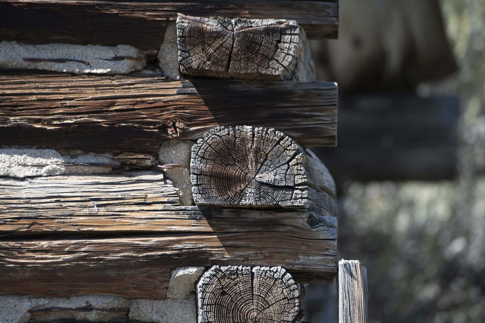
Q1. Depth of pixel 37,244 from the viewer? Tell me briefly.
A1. Approximately 99.0 cm.

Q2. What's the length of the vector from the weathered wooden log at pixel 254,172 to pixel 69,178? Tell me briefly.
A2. My estimate is 41.2 cm.

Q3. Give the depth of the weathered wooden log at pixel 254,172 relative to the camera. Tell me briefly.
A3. 93.2 cm or so.

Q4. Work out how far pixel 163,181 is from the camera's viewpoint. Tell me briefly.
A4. Somewhere near 100.9 cm.

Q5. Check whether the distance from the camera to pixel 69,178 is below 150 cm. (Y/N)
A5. Y

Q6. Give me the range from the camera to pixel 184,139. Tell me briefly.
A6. Somewhere near 101.8 cm.

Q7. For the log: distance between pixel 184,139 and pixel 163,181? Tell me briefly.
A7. I'd say 10.2 cm.

